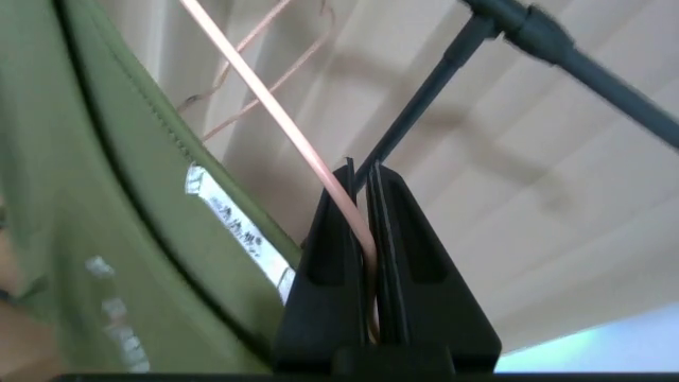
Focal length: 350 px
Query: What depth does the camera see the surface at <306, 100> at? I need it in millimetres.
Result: 660 mm.
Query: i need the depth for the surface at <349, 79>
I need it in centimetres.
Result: 60.9 cm.
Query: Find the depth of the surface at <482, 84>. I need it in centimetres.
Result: 57.4 cm.
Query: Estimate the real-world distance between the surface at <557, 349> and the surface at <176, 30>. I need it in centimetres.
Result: 112.4 cm.
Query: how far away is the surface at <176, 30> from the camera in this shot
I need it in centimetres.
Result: 60.7 cm.
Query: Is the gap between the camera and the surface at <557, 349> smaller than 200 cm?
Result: Yes.
